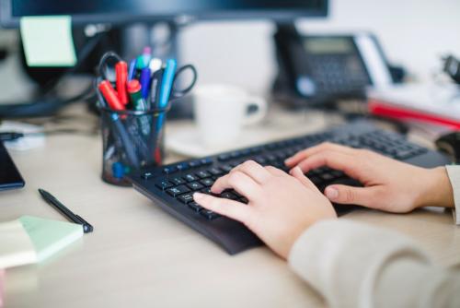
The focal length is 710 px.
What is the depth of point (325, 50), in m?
1.329
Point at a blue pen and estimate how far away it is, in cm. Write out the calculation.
Pixel: (164, 102)
Endpoints: (156, 162), (171, 59)
Span in pixels = √((171 - 156)² + (162 - 59)²) = 104 px
Physical span ≈ 13.2 cm
Depth = focal length · physical span / span in pixels = 710 · 13.2 / 104 = 90.1 cm
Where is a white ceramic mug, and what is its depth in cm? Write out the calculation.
Pixel: (225, 112)
Endpoints: (195, 120), (266, 101)
Span in pixels = √((266 - 195)² + (120 - 101)²) = 73 px
Physical span ≈ 10.9 cm
Depth = focal length · physical span / span in pixels = 710 · 10.9 / 73 = 106.0 cm
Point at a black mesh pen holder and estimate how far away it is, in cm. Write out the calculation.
Pixel: (131, 142)
Endpoints: (107, 182), (152, 109)
Span in pixels = √((152 - 107)² + (182 - 109)²) = 86 px
Physical span ≈ 10.8 cm
Depth = focal length · physical span / span in pixels = 710 · 10.8 / 86 = 89.2 cm
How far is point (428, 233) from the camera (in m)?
0.807
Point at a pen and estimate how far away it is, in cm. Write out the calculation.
Pixel: (120, 134)
Endpoints: (98, 90), (137, 166)
Span in pixels = √((137 - 98)² + (166 - 90)²) = 85 px
Physical span ≈ 10.6 cm
Depth = focal length · physical span / span in pixels = 710 · 10.6 / 85 = 88.5 cm
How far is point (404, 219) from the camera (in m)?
0.839
